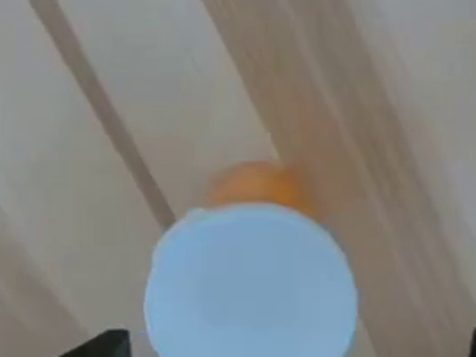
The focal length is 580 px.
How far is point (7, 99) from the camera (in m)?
0.168
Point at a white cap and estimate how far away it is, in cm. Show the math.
Position in the image: (252, 308)
Opposite edges: (154, 350), (335, 240)
Apparent span = sqrt((335 - 154)^2 + (350 - 240)^2) = 212 px
Real span ≈ 4.4 cm
Depth = focal length * real span / apparent span = 580 * 4.4 / 212 = 12.0 cm
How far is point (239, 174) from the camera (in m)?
0.165
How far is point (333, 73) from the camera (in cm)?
16.1
